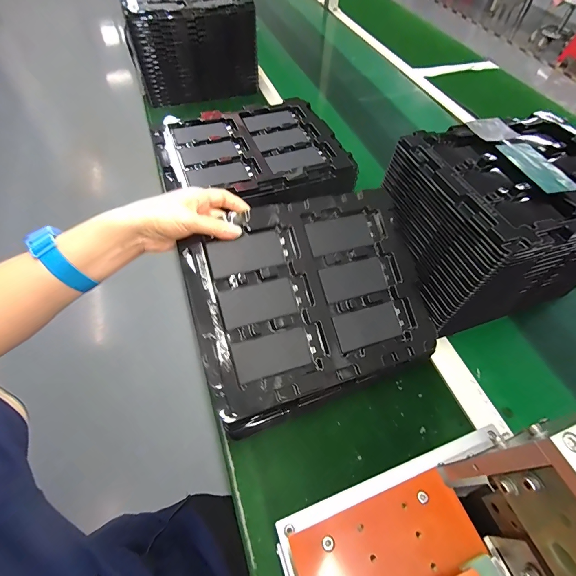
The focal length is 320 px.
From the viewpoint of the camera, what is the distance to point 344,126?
1.28m

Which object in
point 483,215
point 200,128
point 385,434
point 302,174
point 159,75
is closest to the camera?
point 483,215

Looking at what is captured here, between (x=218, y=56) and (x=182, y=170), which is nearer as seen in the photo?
(x=182, y=170)

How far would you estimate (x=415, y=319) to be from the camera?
0.40 meters

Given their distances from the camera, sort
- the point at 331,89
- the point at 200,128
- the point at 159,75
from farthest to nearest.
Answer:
the point at 331,89 > the point at 159,75 > the point at 200,128

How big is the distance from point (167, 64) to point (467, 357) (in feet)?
2.92

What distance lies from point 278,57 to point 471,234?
1102 mm

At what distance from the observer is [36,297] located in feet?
1.07

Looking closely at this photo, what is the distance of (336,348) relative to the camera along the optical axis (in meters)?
0.37

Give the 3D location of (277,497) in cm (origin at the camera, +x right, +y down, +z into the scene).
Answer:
(-1.2, 23.0, 35.6)

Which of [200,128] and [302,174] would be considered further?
[200,128]

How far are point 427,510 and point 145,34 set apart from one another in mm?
935

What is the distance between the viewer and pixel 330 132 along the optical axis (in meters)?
0.52

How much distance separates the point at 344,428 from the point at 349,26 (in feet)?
4.24

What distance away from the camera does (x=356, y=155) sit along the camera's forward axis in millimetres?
1284

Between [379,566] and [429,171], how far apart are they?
0.40 m

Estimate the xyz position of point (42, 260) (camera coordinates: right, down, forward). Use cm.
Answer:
(-23.8, -2.6, 31.2)

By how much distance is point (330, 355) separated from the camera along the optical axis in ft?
1.19

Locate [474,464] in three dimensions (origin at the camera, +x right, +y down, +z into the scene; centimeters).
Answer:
(13.4, 12.6, 23.1)

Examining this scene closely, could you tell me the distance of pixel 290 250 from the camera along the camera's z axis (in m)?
0.38

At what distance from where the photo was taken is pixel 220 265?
36.2 centimetres

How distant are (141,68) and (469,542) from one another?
967 millimetres

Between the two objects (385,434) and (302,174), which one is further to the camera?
(302,174)
